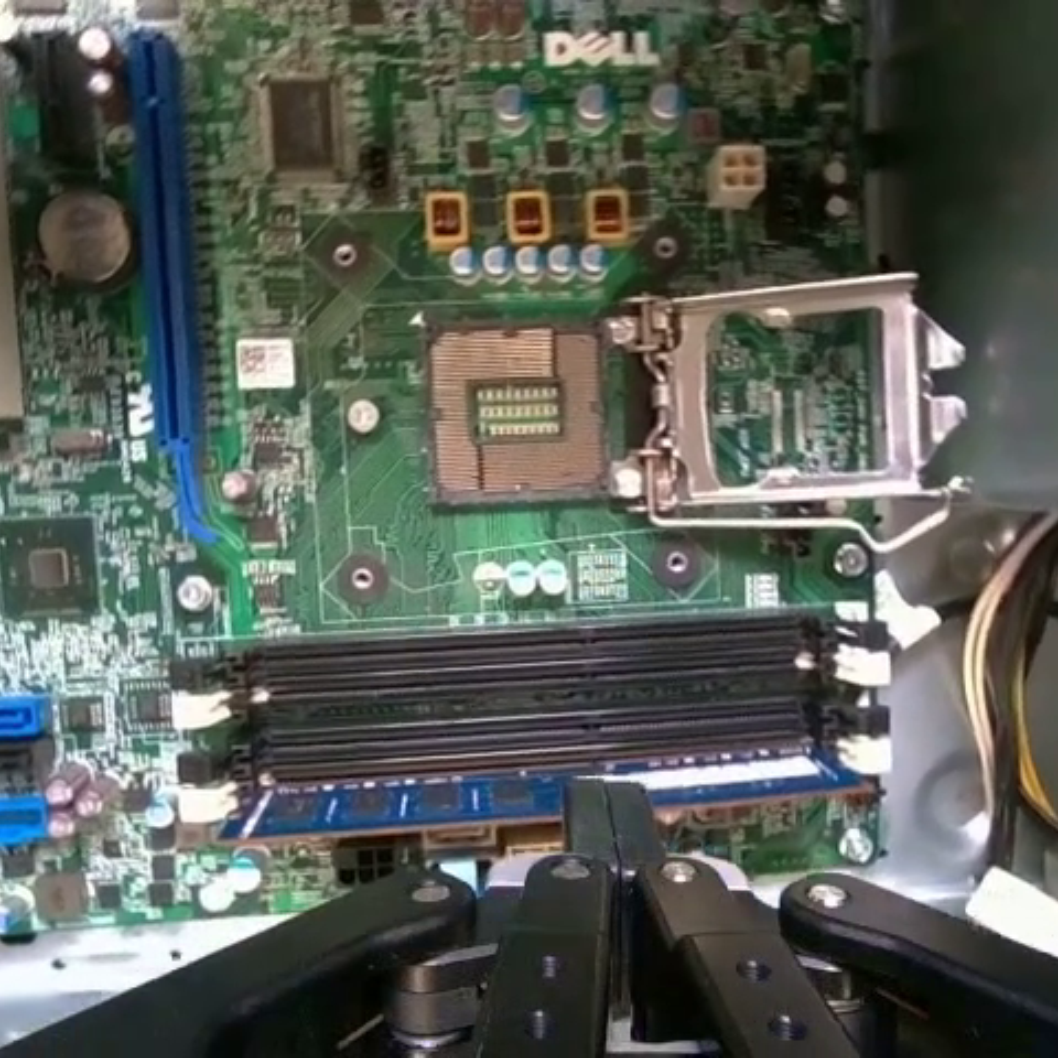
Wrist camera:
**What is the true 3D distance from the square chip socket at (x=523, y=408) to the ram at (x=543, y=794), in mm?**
Roughly 88 mm.

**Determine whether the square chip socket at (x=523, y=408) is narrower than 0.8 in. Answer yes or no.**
No.

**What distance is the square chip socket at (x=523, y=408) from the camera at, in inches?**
Roughly 8.0 in.

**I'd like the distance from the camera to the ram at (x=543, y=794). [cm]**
Roughly 19.5 cm.

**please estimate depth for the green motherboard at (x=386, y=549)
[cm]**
Roughly 20.5 cm.

